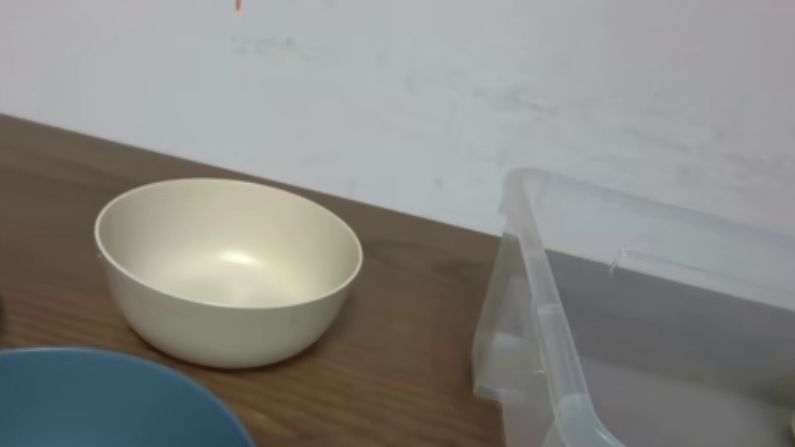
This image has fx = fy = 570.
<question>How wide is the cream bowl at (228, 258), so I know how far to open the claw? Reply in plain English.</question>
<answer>About 14.9cm, judging by the image.</answer>
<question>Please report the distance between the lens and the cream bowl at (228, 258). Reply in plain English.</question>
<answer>Its depth is about 43.7cm.</answer>
